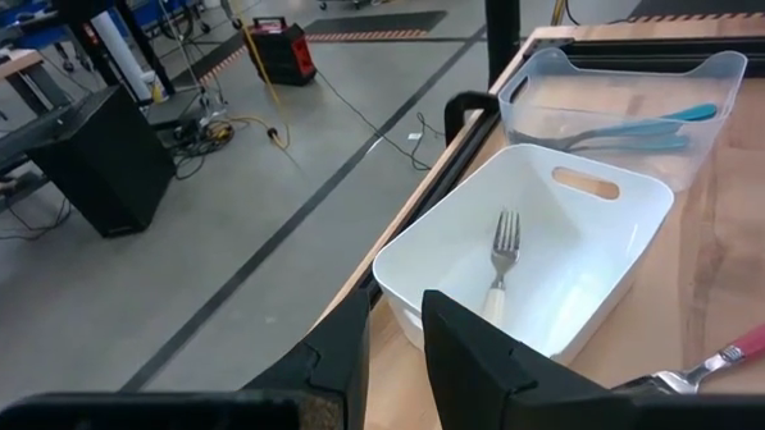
What is the fingertip distance to the white-handled fork?
(A) 0.854 m
(B) 0.306 m
(C) 0.511 m
Answer:
B
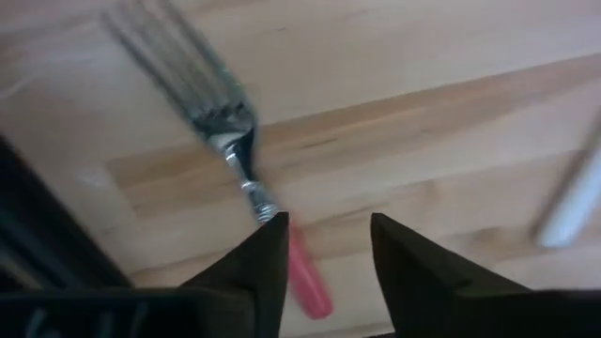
What is the fingertip distance to the red handle?
(A) 0.049 m
(B) 0.088 m
Answer:
B
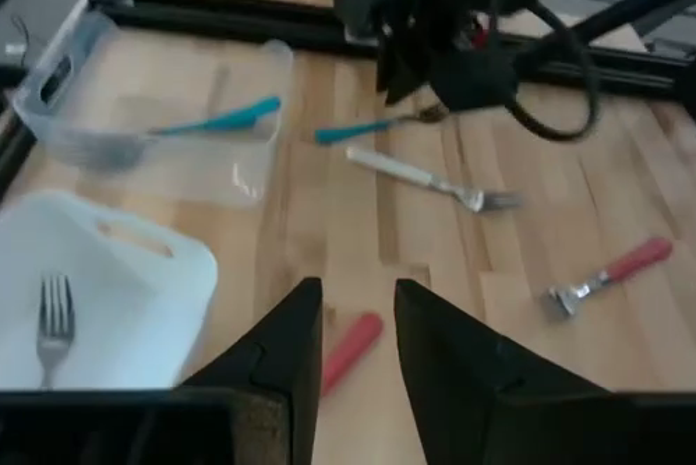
What is the fingertip distance to the red handle at pixel (652, 253)?
(A) 0.279 m
(B) 0.420 m
Answer:
B
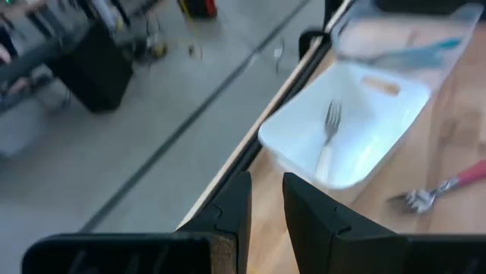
What is the fingertip distance to the red-handled fork?
(A) 0.615 m
(B) 0.281 m
(C) 0.129 m
(D) 0.059 m
Answer:
B
